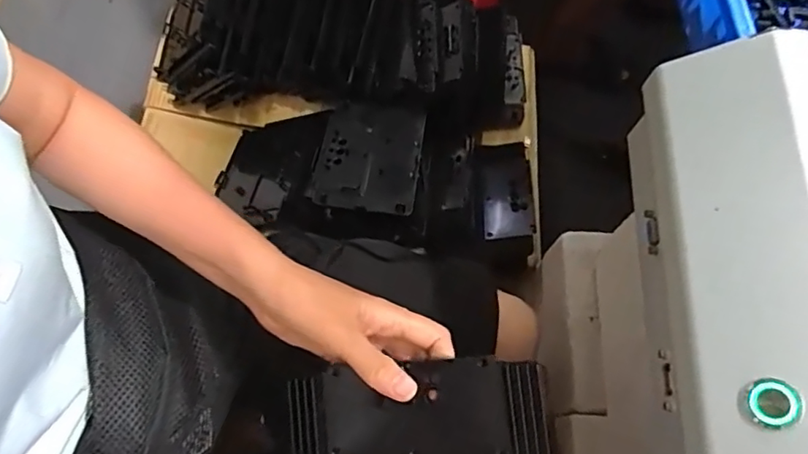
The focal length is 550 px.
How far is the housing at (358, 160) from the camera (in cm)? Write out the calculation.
Endpoints: (315, 164), (419, 176)
Real size: about 14.4 cm
Apparent size = sqrt((419 - 315)^2 + (176 - 164)^2) = 105 px
Distance from the camera = focal length * real size / apparent size = 550 * 14.4 / 105 = 75.4 cm
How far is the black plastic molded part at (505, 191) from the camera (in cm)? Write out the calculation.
Endpoints: (498, 145), (506, 238)
Real size: about 13.1 cm
Apparent size = sqrt((506 - 498)^2 + (238 - 145)^2) = 93 px
Distance from the camera = focal length * real size / apparent size = 550 * 13.1 / 93 = 77.5 cm
